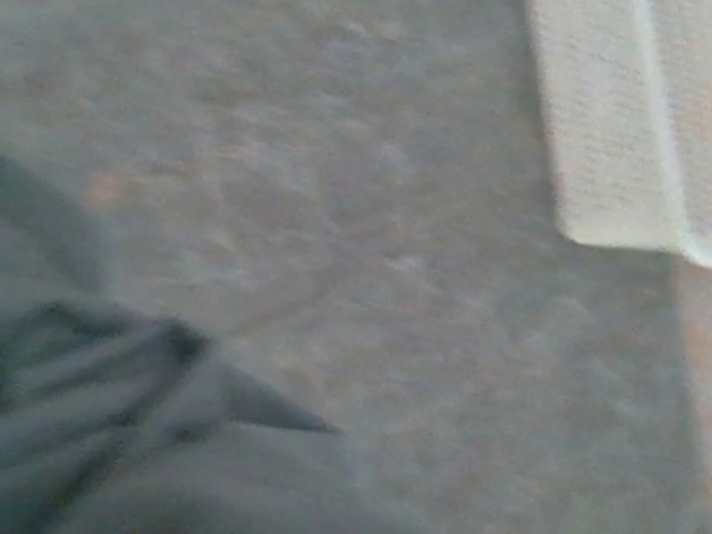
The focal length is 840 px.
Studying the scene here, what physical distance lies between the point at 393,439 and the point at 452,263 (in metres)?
0.128

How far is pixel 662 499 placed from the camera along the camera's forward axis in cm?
67.7

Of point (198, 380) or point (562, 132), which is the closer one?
point (198, 380)

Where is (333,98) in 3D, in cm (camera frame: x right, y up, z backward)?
(-1.4, 9.9, -49.3)

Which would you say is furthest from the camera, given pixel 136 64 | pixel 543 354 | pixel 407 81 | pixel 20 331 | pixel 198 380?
pixel 543 354

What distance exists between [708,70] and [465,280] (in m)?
0.378

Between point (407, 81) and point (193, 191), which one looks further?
point (407, 81)

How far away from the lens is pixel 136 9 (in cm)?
40.5

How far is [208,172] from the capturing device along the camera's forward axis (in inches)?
16.44

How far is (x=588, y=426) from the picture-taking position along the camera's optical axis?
61.9 cm

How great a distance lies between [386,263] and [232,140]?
0.407 feet

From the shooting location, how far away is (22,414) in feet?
0.859

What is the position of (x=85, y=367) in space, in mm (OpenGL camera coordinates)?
(-95, -35, -284)

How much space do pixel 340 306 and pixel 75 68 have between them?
188 millimetres

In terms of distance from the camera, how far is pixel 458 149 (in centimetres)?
57.1

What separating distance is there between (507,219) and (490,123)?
0.228ft

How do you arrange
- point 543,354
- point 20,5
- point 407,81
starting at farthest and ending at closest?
point 543,354 > point 407,81 > point 20,5

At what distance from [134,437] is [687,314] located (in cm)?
65.4

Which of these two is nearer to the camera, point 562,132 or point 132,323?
point 132,323

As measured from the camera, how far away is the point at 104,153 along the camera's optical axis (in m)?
0.376

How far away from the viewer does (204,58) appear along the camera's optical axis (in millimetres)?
429

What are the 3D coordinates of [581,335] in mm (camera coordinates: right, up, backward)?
(167, -51, -637)

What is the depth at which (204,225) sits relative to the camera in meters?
0.409
